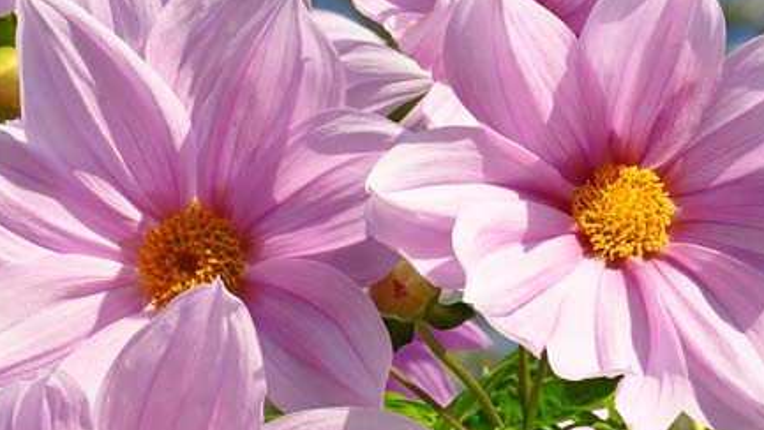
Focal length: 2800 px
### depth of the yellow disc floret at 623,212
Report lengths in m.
0.770 m

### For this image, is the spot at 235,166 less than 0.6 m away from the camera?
nope

